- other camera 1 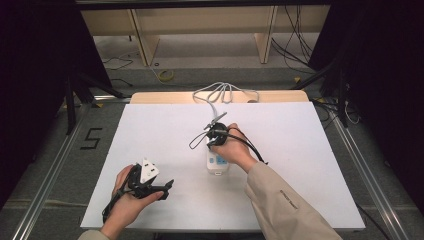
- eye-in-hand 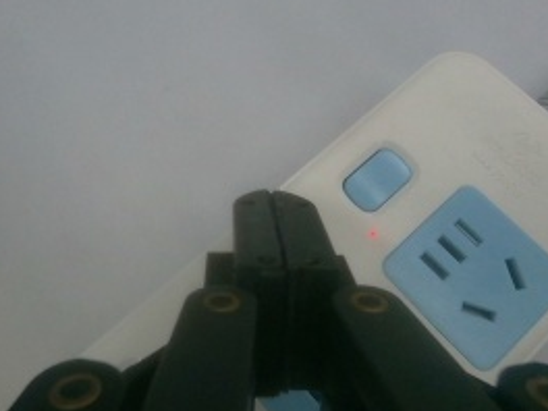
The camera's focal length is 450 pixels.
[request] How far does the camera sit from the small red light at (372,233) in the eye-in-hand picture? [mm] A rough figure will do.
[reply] 117
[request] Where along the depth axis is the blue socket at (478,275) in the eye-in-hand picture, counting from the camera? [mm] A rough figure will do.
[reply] 116
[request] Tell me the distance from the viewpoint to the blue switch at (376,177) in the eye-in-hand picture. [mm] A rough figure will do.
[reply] 122
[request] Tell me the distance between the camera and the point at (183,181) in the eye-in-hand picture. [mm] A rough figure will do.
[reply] 145
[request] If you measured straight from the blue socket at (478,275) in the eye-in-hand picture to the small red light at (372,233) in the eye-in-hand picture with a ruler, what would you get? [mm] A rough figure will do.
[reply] 27
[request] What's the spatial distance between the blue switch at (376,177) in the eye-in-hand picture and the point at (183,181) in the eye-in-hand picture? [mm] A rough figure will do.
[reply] 61
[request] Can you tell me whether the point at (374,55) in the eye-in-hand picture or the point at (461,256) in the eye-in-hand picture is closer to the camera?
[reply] point at (461,256) in the eye-in-hand picture
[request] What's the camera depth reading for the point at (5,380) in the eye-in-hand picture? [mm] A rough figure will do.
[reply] 124
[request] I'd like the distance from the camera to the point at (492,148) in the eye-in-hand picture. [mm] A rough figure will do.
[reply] 127
